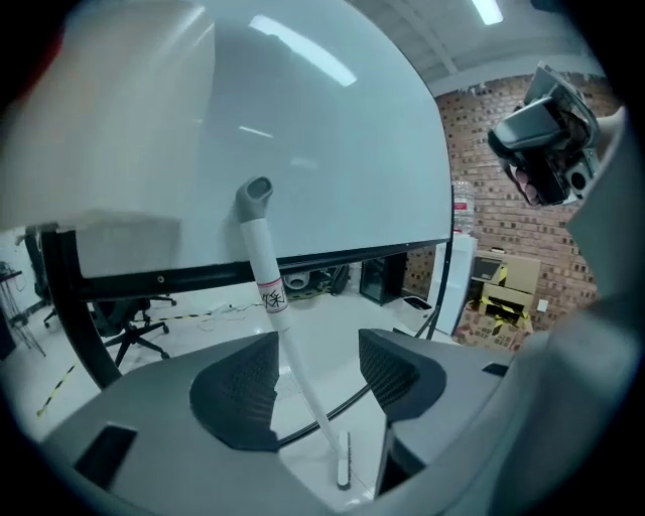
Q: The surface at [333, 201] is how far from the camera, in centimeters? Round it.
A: 18 centimetres
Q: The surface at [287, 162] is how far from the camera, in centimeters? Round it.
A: 14 centimetres
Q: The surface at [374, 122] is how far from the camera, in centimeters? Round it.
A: 22 centimetres
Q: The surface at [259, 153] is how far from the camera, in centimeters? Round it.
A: 12 centimetres
